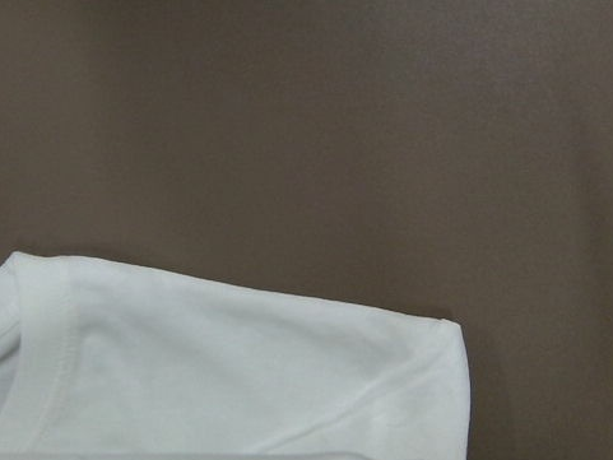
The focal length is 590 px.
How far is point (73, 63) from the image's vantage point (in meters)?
0.290

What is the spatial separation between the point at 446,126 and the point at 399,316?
0.281ft

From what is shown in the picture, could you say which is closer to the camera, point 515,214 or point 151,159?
point 515,214

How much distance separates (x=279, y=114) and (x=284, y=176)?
2.9cm

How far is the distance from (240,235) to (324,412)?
0.288 feet

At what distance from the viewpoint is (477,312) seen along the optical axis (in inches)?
9.99

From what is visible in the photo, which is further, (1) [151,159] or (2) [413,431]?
(1) [151,159]

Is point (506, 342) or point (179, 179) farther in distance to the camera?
point (179, 179)

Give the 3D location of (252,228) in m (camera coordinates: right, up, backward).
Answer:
(-0.025, 0.001, -0.273)

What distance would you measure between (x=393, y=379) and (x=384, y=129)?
0.110m

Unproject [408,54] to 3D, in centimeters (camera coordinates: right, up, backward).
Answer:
(4.6, 7.9, -25.9)

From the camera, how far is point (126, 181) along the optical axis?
28.5cm

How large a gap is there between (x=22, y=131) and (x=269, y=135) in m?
0.126

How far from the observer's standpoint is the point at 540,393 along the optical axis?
24.9 cm

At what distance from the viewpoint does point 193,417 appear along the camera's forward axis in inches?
10.90

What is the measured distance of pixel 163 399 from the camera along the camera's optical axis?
280 millimetres

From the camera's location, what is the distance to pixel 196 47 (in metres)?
0.278

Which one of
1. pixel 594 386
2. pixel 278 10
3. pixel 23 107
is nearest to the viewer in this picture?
pixel 594 386

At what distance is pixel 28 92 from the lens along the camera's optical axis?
0.294 meters

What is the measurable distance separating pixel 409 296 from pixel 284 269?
0.057m

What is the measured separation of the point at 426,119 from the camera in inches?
10.15

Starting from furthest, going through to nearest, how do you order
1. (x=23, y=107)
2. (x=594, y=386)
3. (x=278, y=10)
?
(x=23, y=107), (x=278, y=10), (x=594, y=386)

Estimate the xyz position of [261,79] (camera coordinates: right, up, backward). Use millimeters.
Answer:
(-21, 70, -272)
